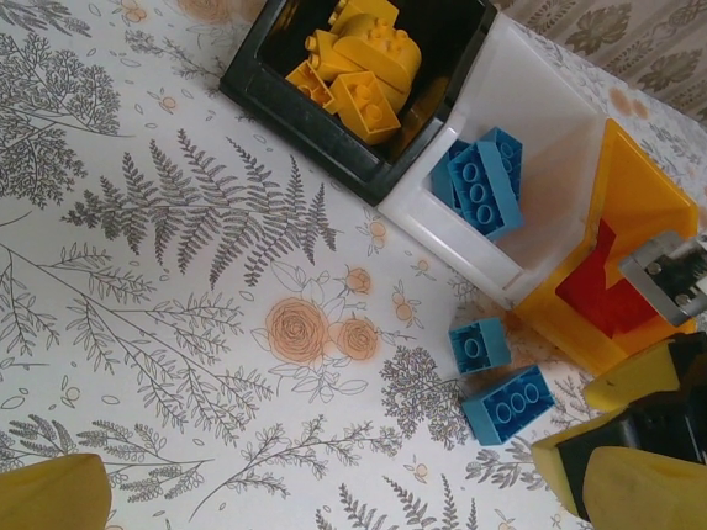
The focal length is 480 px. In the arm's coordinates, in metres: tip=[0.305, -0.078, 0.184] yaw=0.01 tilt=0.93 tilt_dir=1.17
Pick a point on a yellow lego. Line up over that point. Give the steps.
Yellow lego: at (367, 116)
Spot straight below the gripper: (182, 482)
Error right in the image ≈ 0.094 m
Error up in the image ≈ 0.238 m
Image right, in the arm's axes = (cos(yaw), sin(yaw)) = (cos(0.01), sin(0.01)) = (1.000, 0.010)
Image up, in the arm's axes = (-sin(yaw), cos(yaw)) = (-0.010, 1.000)
Move = error right * image right + error up * image up = 0.094 * (1.000, 0.010) + 0.238 * (-0.010, 1.000) = (0.092, 0.239) m
New position = tip + move = (0.305, -0.078) + (0.092, 0.239) = (0.397, 0.161) m
Length of the move = sqrt(0.092^2 + 0.239^2) = 0.256 m
Lined up before moving (within 0.02 m)? 0.256 >= 0.02, so no
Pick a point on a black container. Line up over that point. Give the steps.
Black container: at (449, 30)
Spot straight below the gripper: (182, 482)
Error right in the image ≈ 0.156 m
Error up in the image ≈ 0.325 m
Image right, in the arm's axes = (cos(yaw), sin(yaw)) = (cos(0.01), sin(0.01)) = (1.000, 0.010)
Image up, in the arm's axes = (-sin(yaw), cos(yaw)) = (-0.010, 1.000)
Move = error right * image right + error up * image up = 0.156 * (1.000, 0.010) + 0.325 * (-0.010, 1.000) = (0.153, 0.327) m
New position = tip + move = (0.305, -0.078) + (0.153, 0.327) = (0.458, 0.249) m
Length of the move = sqrt(0.153^2 + 0.327^2) = 0.361 m
Lined up before moving (within 0.02 m)? 0.361 >= 0.02, so no
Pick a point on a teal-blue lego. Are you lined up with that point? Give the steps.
Teal-blue lego: at (496, 413)
Spot straight below the gripper: (182, 482)
Error right in the image ≈ 0.189 m
Error up in the image ≈ 0.040 m
Image right, in the arm's axes = (cos(yaw), sin(yaw)) = (cos(0.01), sin(0.01)) = (1.000, 0.010)
Image up, in the arm's axes = (-sin(yaw), cos(yaw)) = (-0.010, 1.000)
Move = error right * image right + error up * image up = 0.189 * (1.000, 0.010) + 0.040 * (-0.010, 1.000) = (0.189, 0.042) m
New position = tip + move = (0.305, -0.078) + (0.189, 0.042) = (0.494, -0.036) m
Length of the move = sqrt(0.189^2 + 0.042^2) = 0.194 m
Lined up (within 0.02 m)? 0.194 >= 0.02, so no
